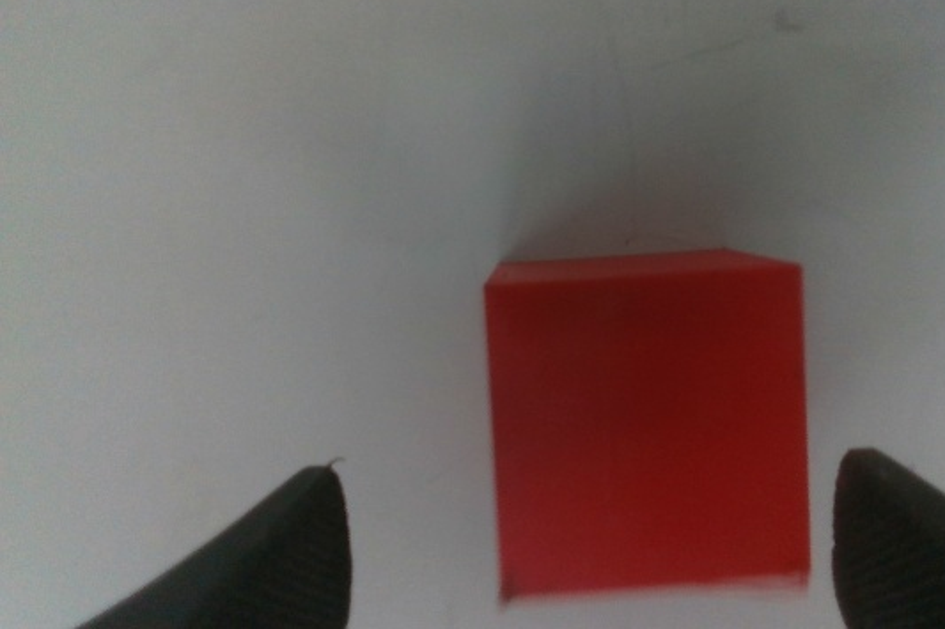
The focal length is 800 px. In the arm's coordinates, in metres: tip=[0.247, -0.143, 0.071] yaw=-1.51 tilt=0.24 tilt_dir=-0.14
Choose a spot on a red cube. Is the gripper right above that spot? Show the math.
Red cube: at (648, 417)
Spot straight below the gripper: (598, 495)
Gap right in the image ≈ 0.009 m
Gap up in the image ≈ 0.011 m
Image right, in the arm's axes = (cos(yaw), sin(yaw)) = (cos(-1.51), sin(-1.51)) = (0.061, -0.998)
Image up, in the arm's axes = (-sin(yaw), cos(yaw)) = (0.998, 0.061)
Move = gap right · image right + gap up · image up = 0.009 · (0.061, -0.998) + 0.011 · (0.998, 0.061) = (0.012, -0.008) m
Goal = tip + move = (0.247, -0.143) + (0.012, -0.008) = (0.259, -0.151) m
Length of the move = √(0.012² + (-0.008)²) = 0.014 m
Lined up (within 0.02 m)? 0.014 < 0.02, so yes
